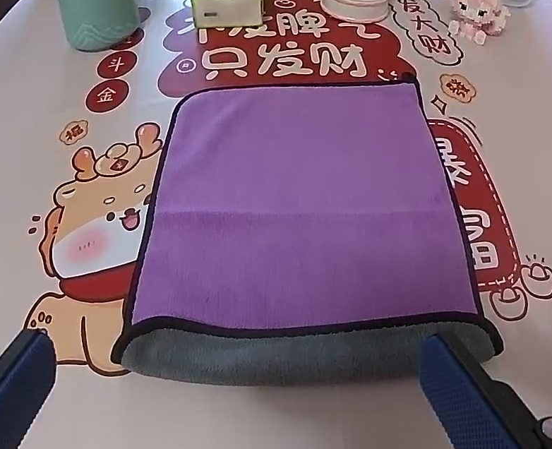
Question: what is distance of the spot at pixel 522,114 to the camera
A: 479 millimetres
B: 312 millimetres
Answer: A: 479 millimetres

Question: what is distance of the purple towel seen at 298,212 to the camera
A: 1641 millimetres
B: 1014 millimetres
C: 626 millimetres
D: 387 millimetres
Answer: D: 387 millimetres

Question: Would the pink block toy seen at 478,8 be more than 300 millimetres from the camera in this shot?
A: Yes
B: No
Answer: A: Yes

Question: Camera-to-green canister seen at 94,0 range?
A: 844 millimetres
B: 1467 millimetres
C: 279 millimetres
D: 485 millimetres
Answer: D: 485 millimetres

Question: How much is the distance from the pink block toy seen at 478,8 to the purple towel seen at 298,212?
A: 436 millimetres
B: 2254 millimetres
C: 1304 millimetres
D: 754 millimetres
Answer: A: 436 millimetres

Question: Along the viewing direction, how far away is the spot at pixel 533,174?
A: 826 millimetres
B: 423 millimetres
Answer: B: 423 millimetres

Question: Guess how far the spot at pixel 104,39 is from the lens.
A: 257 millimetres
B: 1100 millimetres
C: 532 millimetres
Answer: C: 532 millimetres

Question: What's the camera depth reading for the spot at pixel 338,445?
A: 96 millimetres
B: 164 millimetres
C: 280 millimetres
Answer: C: 280 millimetres

